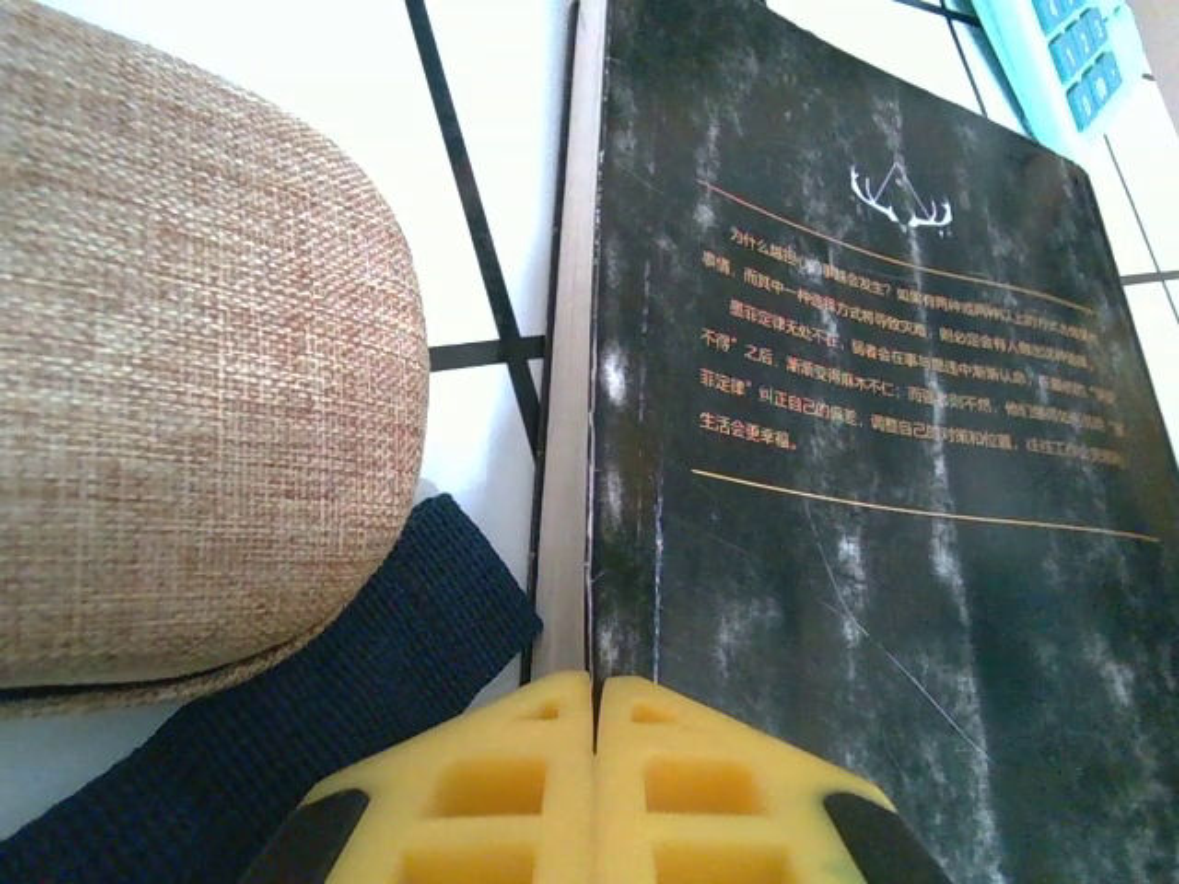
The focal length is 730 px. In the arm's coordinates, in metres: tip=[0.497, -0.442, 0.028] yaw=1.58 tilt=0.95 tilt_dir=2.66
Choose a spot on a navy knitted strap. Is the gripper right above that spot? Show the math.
Navy knitted strap: at (279, 739)
Where the gripper would land: (588, 711)
Error right in the picture ≈ -0.036 m
Error up in the picture ≈ -0.003 m
Picture right, in the arm's axes = (cos(yaw), sin(yaw)) = (cos(1.58), sin(1.58)) = (-0.009, 1.000)
Picture up, in the arm's axes = (-sin(yaw), cos(yaw)) = (-1.000, -0.009)
Move = error right × picture right + error up × picture up = -0.036 × (-0.009, 1.000) + (-0.003) × (-1.000, -0.009) = (0.003, -0.036) m
Goal = tip + move = (0.497, -0.442) + (0.003, -0.036) = (0.500, -0.478) m
Distance to move = √(0.003² + (-0.036)²) = 0.036 m
Lined up (within 0.02 m)? 0.036 ≥ 0.02, so no
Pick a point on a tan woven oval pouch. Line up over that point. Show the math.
Tan woven oval pouch: at (186, 369)
Where the gripper would land: (588, 711)
Error right in the picture ≈ -0.054 m
Error up in the picture ≈ 0.027 m
Picture right, in the arm's axes = (cos(yaw), sin(yaw)) = (cos(1.58), sin(1.58)) = (-0.009, 1.000)
Picture up, in the arm's axes = (-sin(yaw), cos(yaw)) = (-1.000, -0.009)
Move = error right × picture right + error up × picture up = -0.054 × (-0.009, 1.000) + 0.027 × (-1.000, -0.009) = (-0.027, -0.054) m
Goal = tip + move = (0.497, -0.442) + (-0.027, -0.054) = (0.470, -0.496) m
Distance to move = √((-0.027)² + (-0.054)²) = 0.060 m
Lined up already (within 0.02 m)? 0.060 ≥ 0.02, so no
